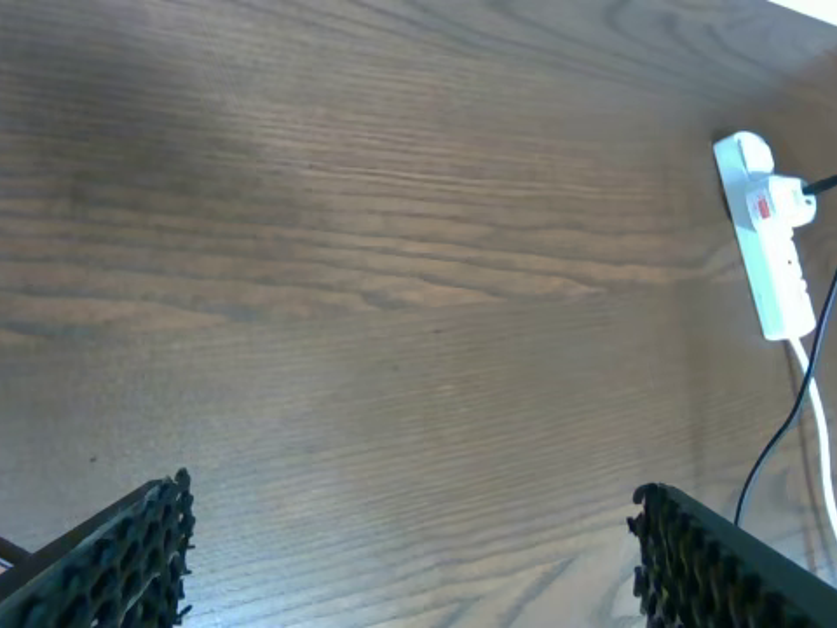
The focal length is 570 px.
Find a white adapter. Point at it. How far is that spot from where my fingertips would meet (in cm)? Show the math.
Where the fingertips would meet: at (422, 515), depth ≈ 9.5 cm
White adapter: at (769, 203), depth ≈ 51.6 cm
Ahead = object depth - fingertip depth = 51.6 - 9.5 = 42.1 cm
Right of the fingertips ≈ 31.4 cm
Down from the fingertips ≈ -13.6 cm
Total distance = √(ahead² + right² + down²) = √(42.1² + 31.4² + (-13.6)²) = 54.3 cm
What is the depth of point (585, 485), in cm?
39.9
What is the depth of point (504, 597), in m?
0.349
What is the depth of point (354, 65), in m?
0.378
